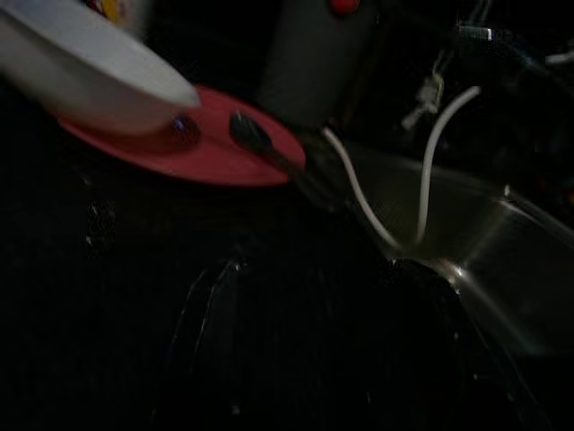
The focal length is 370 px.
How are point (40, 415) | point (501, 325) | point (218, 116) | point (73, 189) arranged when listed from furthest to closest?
point (501, 325)
point (218, 116)
point (73, 189)
point (40, 415)

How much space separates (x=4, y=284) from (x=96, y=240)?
45mm

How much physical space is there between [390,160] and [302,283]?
429 millimetres

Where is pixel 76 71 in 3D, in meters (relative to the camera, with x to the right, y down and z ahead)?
(-0.119, -0.081, 0.202)

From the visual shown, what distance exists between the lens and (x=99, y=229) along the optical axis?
196 mm

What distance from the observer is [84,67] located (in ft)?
0.659

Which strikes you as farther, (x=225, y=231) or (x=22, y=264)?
(x=225, y=231)

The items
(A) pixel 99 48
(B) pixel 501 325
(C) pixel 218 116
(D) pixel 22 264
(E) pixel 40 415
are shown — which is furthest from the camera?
(B) pixel 501 325

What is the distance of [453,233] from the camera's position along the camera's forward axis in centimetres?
72.8

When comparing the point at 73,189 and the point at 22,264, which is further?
the point at 73,189

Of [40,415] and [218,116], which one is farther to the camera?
[218,116]

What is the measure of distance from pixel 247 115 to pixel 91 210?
8.75 inches

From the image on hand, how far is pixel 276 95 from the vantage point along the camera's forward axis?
48.0 cm

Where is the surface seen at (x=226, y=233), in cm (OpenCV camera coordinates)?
(-4.2, 1.1, 23.7)

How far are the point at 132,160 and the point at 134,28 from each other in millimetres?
273

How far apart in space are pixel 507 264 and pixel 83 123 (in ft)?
2.360

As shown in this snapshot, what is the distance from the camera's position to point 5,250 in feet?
0.538

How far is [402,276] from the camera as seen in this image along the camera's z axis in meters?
0.101

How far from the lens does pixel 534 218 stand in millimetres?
674

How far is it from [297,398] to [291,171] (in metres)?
0.191

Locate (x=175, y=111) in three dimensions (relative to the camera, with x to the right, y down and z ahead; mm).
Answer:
(-83, -75, 261)

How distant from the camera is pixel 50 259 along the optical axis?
0.168 m

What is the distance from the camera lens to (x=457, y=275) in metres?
0.742
